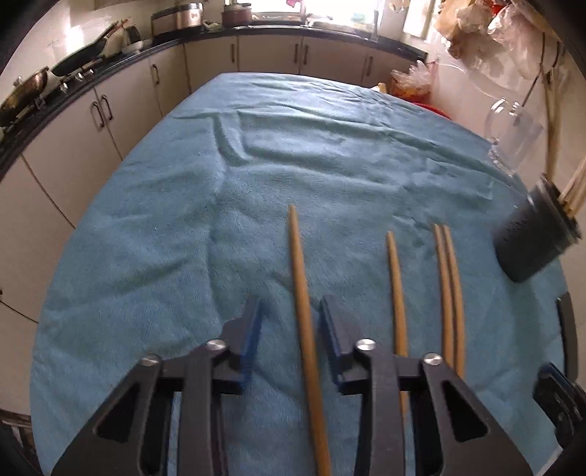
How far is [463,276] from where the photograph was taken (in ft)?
0.49

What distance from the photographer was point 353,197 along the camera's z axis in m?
0.18

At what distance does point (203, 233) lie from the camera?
0.15 m

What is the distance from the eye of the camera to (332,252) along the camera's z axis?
15.2cm

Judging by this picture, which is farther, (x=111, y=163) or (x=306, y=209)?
(x=111, y=163)

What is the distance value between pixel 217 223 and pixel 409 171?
204 mm

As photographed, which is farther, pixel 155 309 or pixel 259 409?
pixel 155 309

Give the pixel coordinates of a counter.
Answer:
[80,81]

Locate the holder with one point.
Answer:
(531, 242)

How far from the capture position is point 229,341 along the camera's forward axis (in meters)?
0.08

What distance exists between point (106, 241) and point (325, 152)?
21.9 centimetres

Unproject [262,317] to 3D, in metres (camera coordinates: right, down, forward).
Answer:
(-0.017, 0.042, 0.124)

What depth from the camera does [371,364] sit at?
0.07 meters

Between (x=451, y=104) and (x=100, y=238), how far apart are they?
3.884 feet

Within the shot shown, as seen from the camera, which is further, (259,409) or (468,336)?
(468,336)

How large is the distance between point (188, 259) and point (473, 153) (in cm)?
46.6

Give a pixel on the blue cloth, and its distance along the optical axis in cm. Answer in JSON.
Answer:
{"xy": [183, 220], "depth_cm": 15.5}

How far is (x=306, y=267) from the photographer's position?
0.14 m

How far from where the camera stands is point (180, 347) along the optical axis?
0.355ft

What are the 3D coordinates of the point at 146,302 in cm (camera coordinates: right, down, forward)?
(-9.2, 3.7, 11.8)
